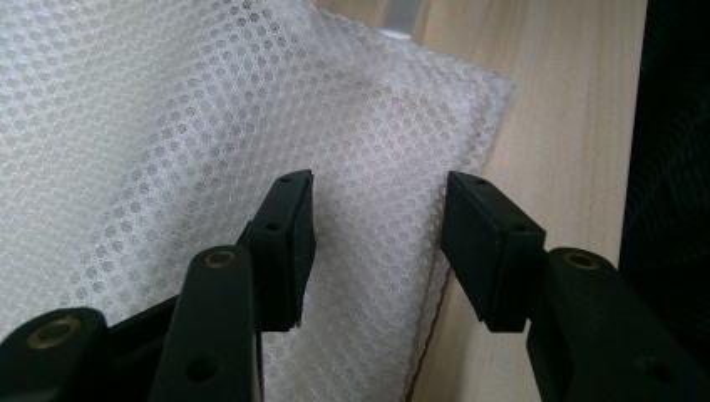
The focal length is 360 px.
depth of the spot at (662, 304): 15.3 cm
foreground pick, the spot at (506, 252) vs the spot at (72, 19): the spot at (506, 252)
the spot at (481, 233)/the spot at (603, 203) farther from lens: the spot at (603, 203)
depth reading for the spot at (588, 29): 13.0 cm
